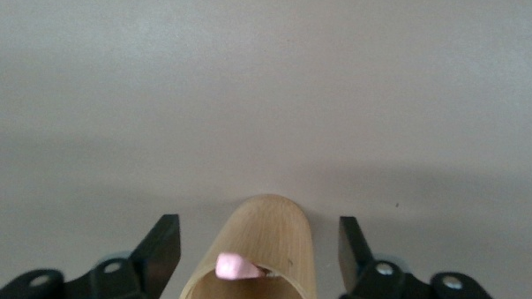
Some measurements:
Along the tool axis, the wooden holder at x=267, y=231 sits beyond the tool tip by 6.7 centimeters.
For the arm to point straight at the wooden holder at x=267, y=231, its up/down shift in the gripper's own frame is 3.5 centimeters down.
